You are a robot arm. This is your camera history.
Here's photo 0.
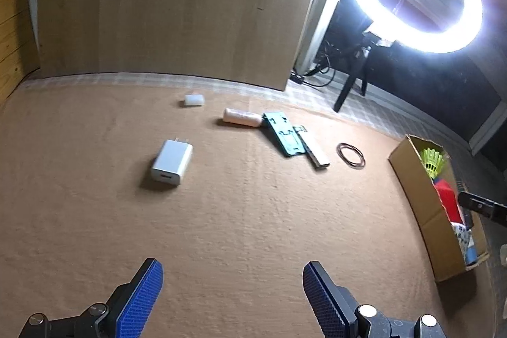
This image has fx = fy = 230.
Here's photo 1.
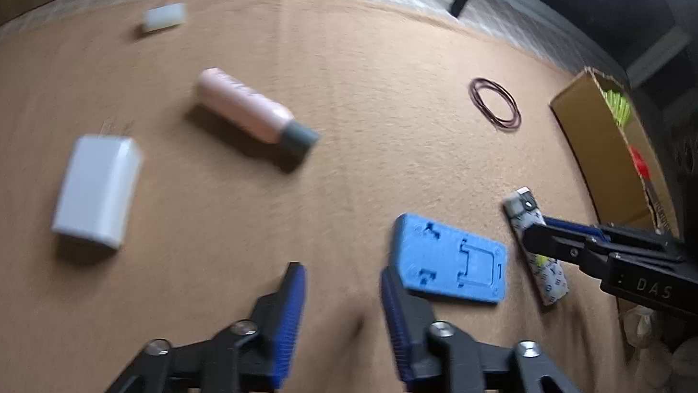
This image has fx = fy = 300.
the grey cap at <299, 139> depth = 5.4 inches.
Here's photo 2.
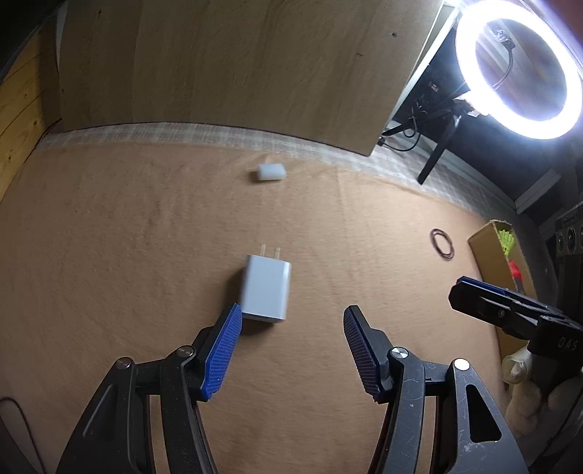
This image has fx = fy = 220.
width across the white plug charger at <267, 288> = 1.4 inches.
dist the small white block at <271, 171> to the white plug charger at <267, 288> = 5.3 inches.
